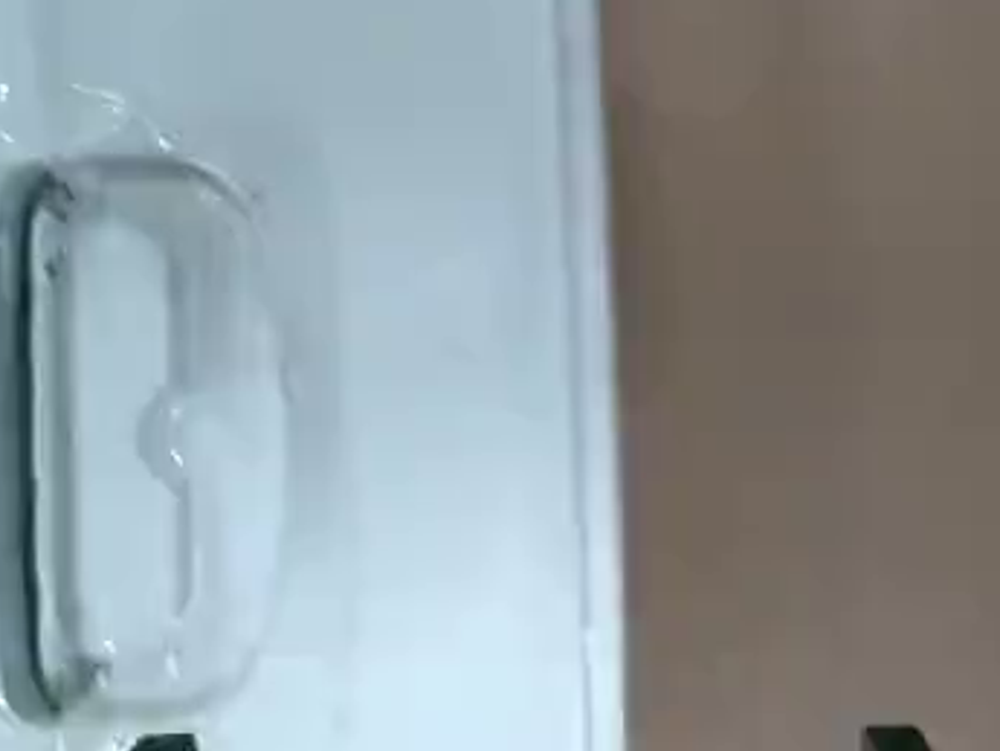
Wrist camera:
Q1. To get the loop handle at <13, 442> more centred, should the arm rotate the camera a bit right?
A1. No

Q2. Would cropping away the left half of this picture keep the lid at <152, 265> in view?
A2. No

